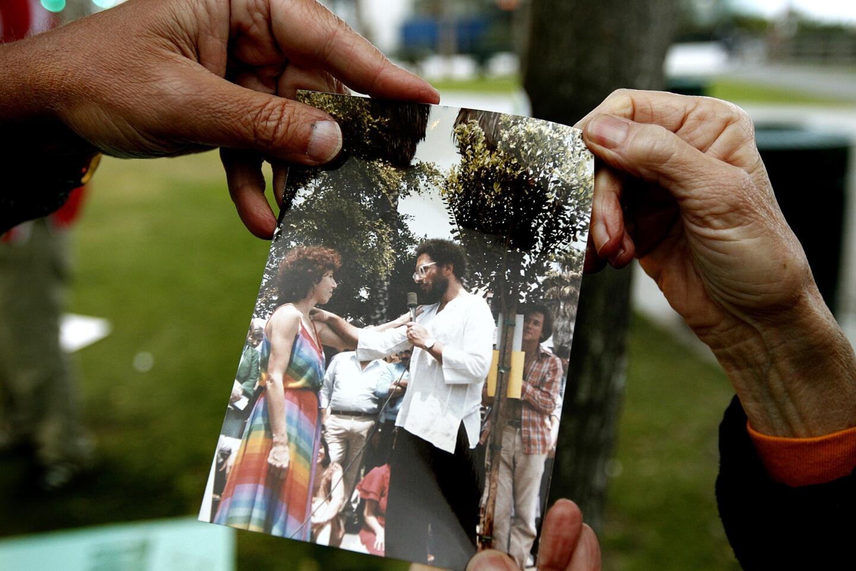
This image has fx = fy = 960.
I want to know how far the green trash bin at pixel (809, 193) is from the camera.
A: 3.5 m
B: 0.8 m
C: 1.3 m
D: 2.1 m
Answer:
A: 3.5 m
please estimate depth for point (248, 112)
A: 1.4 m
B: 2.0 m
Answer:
A: 1.4 m
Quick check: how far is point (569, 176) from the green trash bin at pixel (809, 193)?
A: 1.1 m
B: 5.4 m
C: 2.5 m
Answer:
C: 2.5 m
